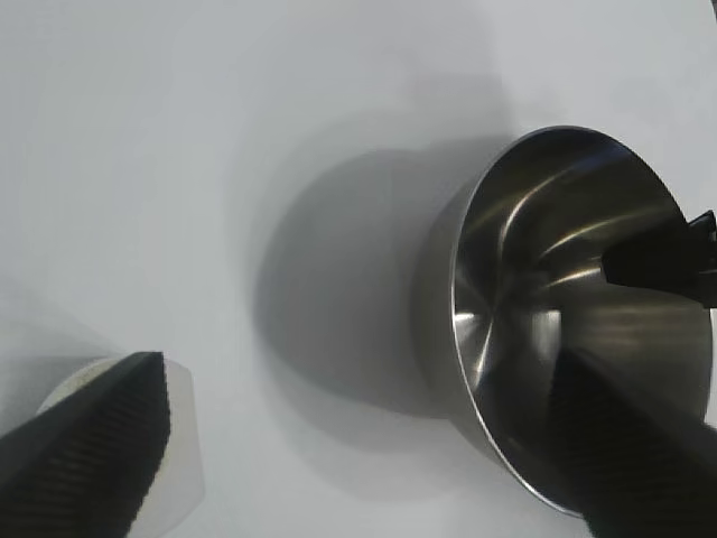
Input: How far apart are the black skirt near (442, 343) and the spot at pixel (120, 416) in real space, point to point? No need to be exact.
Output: no black skirt in view
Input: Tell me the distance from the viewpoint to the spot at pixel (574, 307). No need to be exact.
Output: 401 millimetres
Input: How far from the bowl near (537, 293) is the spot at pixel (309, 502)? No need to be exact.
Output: 205 millimetres
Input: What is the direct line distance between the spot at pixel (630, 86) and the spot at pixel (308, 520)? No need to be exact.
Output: 471 millimetres
